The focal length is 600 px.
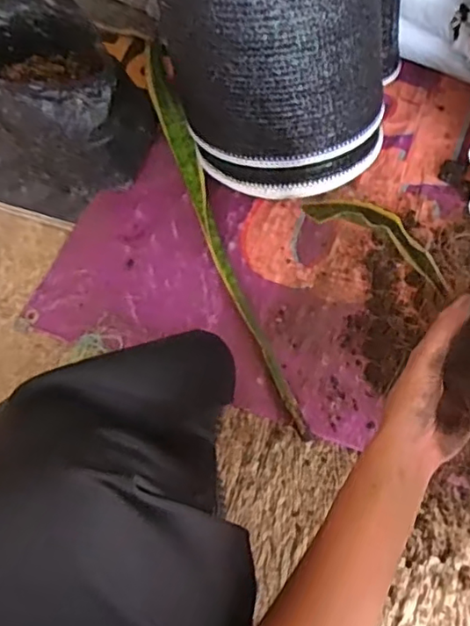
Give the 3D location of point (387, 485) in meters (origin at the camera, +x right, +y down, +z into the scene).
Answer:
(0.102, 0.113, 0.381)

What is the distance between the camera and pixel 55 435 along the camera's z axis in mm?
323

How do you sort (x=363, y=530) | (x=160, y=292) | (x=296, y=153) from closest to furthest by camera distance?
1. (x=363, y=530)
2. (x=296, y=153)
3. (x=160, y=292)

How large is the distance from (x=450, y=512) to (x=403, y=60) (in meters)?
0.654

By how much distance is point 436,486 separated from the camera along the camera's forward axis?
2.259ft

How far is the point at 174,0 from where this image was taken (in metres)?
0.665

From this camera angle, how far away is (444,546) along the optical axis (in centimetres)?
66.4

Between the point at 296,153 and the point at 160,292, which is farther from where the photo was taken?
the point at 160,292

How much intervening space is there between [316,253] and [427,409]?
47.9cm

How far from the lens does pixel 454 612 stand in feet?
2.095

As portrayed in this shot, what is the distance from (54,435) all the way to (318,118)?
51.1 cm

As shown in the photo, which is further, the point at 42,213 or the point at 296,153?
the point at 42,213

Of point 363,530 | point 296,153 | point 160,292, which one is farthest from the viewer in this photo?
point 160,292

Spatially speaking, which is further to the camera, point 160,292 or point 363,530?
point 160,292

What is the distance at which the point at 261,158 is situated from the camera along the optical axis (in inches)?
29.49

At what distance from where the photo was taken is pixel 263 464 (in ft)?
2.448

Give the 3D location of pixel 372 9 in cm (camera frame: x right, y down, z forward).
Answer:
(15.8, -34.0, 65.8)

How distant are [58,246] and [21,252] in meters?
0.048

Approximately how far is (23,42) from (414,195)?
1.846ft

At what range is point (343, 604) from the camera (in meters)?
0.369

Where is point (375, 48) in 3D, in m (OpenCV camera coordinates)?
(0.171, -0.313, 0.696)

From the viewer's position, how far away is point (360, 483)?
0.386 meters

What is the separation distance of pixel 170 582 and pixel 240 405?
42.7 centimetres
